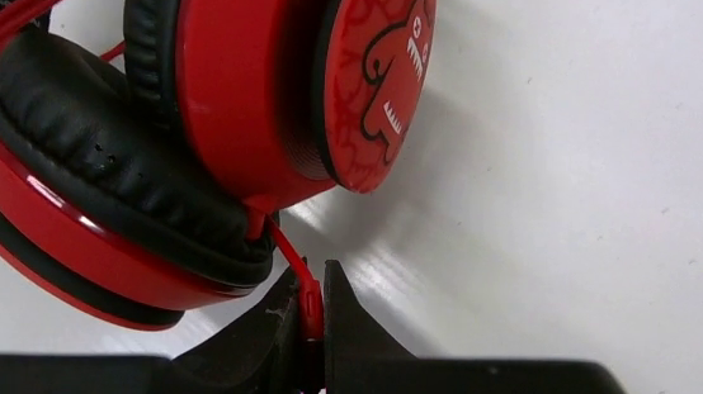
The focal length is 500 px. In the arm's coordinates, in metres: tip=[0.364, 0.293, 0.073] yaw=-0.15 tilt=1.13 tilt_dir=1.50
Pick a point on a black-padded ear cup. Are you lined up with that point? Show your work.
Black-padded ear cup: at (52, 100)
Where the gripper would land, going straight down: (344, 289)
Gap right in the picture ≈ -0.043 m
Gap up in the picture ≈ 0.028 m
Picture right, in the arm's axes = (cos(yaw), sin(yaw)) = (cos(-0.15), sin(-0.15)) = (0.989, -0.149)
Picture up, in the arm's axes = (-sin(yaw), cos(yaw)) = (0.149, 0.989)
Move = gap right * picture right + gap up * picture up = -0.043 * (0.989, -0.149) + 0.028 * (0.149, 0.989) = (-0.038, 0.034) m
Target = tip + move = (0.364, 0.293) + (-0.038, 0.034) = (0.326, 0.327) m
Length of the move = sqrt((-0.038)^2 + 0.034^2) = 0.051 m
Lined up (within 0.02 m)? 0.051 >= 0.02, so no
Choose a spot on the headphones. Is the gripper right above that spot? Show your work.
Headphones: at (278, 22)
Where the gripper would land, going straight down: (344, 289)
Gap right in the picture ≈ 0.004 m
Gap up in the picture ≈ 0.043 m
Picture right, in the arm's axes = (cos(yaw), sin(yaw)) = (cos(-0.15), sin(-0.15)) = (0.989, -0.149)
Picture up, in the arm's axes = (-sin(yaw), cos(yaw)) = (0.149, 0.989)
Move = gap right * picture right + gap up * picture up = 0.004 * (0.989, -0.149) + 0.043 * (0.149, 0.989) = (0.010, 0.042) m
Target = tip + move = (0.364, 0.293) + (0.010, 0.042) = (0.374, 0.335) m
Length of the move = sqrt(0.010^2 + 0.042^2) = 0.043 m
Lined up (within 0.02 m)? 0.043 >= 0.02, so no
